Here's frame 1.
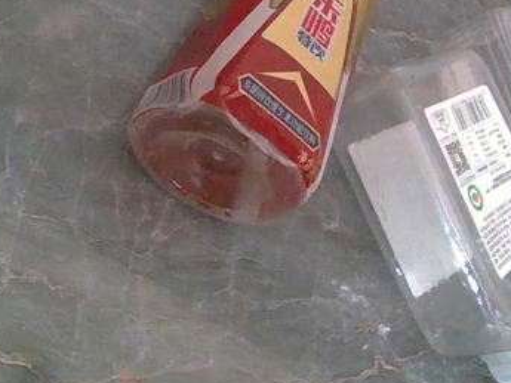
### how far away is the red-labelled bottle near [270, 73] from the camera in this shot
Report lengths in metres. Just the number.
0.202

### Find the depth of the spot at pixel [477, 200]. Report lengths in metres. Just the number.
0.272

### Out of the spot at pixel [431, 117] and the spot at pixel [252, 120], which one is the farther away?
spot at pixel [431, 117]

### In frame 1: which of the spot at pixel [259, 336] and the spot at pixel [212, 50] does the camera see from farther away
spot at pixel [259, 336]

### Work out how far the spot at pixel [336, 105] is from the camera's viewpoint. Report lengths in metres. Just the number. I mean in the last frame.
0.222

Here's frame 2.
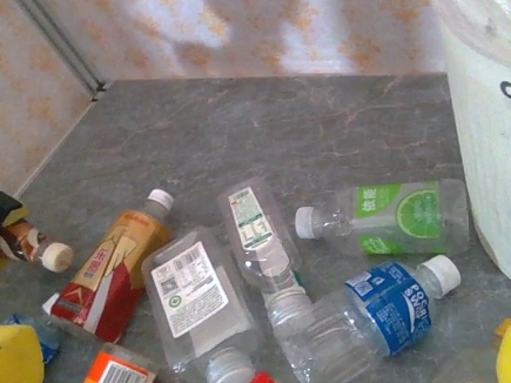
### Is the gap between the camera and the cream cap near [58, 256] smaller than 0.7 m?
yes

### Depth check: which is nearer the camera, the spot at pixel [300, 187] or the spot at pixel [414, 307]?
spot at pixel [414, 307]

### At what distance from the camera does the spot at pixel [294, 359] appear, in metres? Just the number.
0.351

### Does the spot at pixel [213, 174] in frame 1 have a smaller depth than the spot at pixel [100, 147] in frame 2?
yes

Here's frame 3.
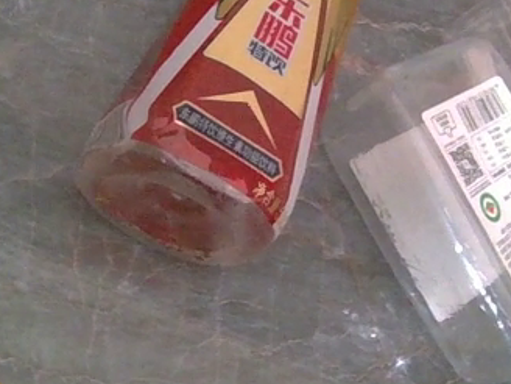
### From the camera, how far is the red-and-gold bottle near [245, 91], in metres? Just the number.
0.193

